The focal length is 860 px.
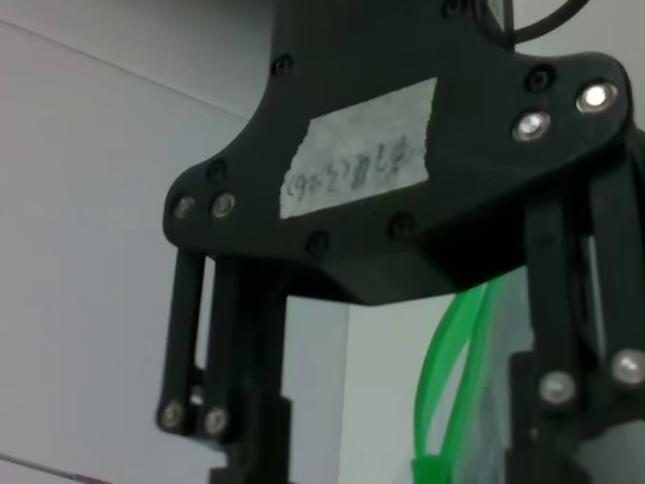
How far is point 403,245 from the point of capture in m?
0.139

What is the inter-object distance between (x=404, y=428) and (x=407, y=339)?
0.208ft

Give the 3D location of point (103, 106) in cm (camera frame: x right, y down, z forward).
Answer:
(-18.6, -11.5, 72.9)

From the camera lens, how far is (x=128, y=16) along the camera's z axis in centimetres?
81.9

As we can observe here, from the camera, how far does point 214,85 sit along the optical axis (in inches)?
31.98

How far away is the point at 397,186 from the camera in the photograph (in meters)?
0.144

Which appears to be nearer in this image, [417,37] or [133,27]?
[417,37]

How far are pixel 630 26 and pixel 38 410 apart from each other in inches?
15.56

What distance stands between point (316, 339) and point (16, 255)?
0.753 feet

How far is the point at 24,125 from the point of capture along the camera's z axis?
676 mm

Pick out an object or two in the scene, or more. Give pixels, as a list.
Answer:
- zipper (444, 373)

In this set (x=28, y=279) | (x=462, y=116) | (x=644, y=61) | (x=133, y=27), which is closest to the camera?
(x=462, y=116)

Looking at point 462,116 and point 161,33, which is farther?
point 161,33

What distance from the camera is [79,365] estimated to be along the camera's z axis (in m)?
0.559

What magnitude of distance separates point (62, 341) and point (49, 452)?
0.271 ft

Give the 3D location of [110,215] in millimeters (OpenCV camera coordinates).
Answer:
(-163, -20, 655)

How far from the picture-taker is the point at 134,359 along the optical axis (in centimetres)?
58.0

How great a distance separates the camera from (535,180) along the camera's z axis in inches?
5.11
